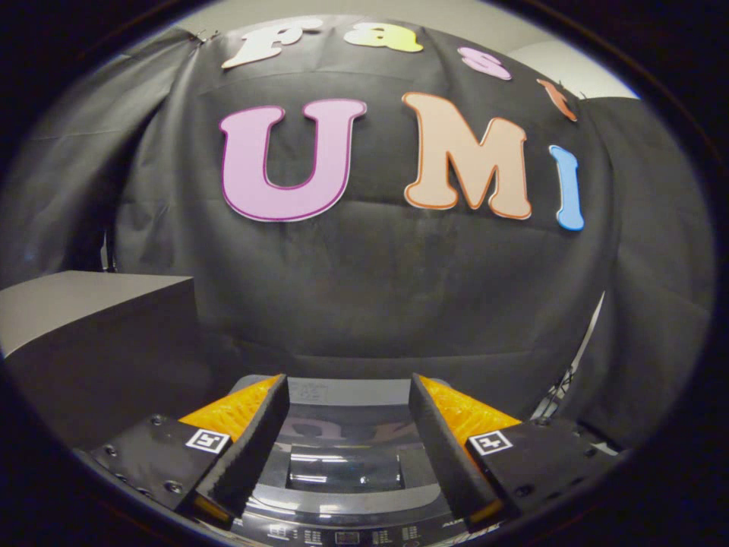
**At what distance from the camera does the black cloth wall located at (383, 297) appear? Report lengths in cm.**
49.2 cm

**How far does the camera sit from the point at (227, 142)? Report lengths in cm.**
39.8 cm

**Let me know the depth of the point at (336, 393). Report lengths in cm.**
34.8 cm

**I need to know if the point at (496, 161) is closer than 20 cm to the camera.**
No

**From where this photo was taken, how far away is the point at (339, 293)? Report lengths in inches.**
19.2 in

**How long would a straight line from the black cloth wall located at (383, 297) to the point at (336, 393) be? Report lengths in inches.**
9.1 in

